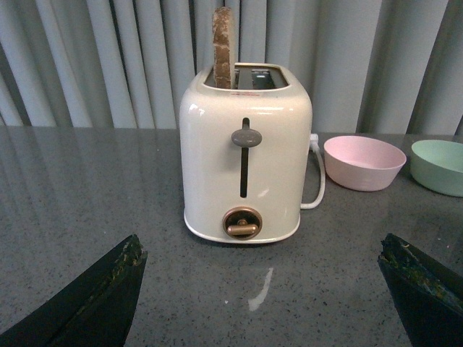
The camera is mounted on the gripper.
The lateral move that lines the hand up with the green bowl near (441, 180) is 0.283 m to the right.
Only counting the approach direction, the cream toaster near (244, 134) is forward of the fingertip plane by 0.125 m.
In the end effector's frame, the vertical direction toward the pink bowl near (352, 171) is down.
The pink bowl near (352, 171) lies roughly 0.332 m from the fingertips.
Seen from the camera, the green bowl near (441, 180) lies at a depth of 0.397 m.
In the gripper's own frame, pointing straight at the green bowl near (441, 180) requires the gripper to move down.
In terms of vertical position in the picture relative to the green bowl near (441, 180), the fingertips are further down.
